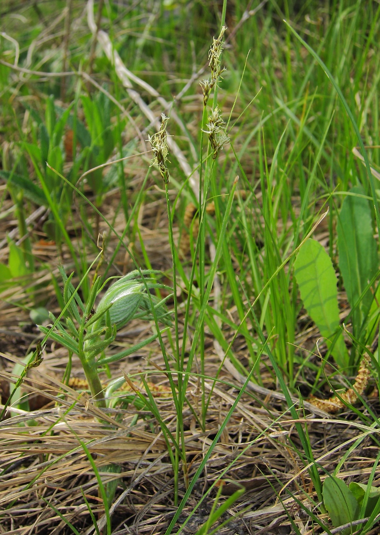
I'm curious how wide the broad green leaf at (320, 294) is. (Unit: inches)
0.6 inches
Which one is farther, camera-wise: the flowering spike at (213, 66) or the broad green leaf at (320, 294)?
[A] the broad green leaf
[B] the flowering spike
A
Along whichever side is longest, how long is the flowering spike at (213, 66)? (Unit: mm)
27 millimeters
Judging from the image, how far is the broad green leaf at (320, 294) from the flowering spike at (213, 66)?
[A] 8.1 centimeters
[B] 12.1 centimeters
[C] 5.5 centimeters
B
